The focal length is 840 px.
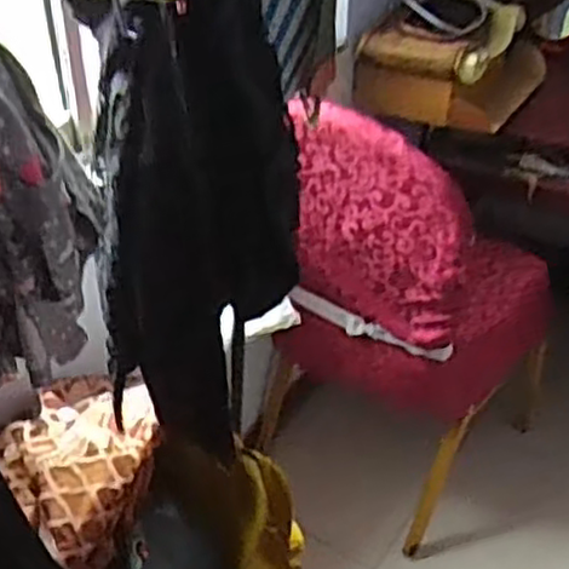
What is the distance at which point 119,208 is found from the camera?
0.756 metres

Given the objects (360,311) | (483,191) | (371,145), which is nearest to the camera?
(371,145)

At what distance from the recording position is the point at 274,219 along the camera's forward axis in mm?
791

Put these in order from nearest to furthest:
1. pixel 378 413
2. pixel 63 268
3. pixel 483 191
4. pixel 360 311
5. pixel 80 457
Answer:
pixel 63 268
pixel 80 457
pixel 360 311
pixel 378 413
pixel 483 191

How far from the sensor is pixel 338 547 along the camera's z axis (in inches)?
70.76

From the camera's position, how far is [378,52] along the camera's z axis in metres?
1.740

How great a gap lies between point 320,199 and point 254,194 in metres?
0.642

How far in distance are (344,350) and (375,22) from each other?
677 mm

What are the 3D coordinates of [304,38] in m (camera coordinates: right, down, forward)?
(0.020, -0.268, 0.953)

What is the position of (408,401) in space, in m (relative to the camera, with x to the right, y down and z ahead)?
(0.238, 0.226, 1.624)

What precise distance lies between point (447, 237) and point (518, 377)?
1.103m

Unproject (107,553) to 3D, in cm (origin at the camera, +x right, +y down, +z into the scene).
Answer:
(-21.7, 33.0, 98.7)

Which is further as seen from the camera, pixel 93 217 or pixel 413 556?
pixel 413 556

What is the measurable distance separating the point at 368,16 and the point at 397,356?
2.292 feet

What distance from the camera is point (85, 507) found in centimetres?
97.2

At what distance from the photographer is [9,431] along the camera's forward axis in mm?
1060

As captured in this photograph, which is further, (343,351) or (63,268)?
(343,351)

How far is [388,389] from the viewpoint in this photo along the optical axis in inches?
64.14

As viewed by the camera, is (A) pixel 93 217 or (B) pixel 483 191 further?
(B) pixel 483 191

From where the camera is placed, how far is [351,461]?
69.44 inches

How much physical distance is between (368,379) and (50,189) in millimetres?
1161

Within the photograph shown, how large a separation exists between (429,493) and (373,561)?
203mm

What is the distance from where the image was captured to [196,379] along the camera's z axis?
2.721 feet
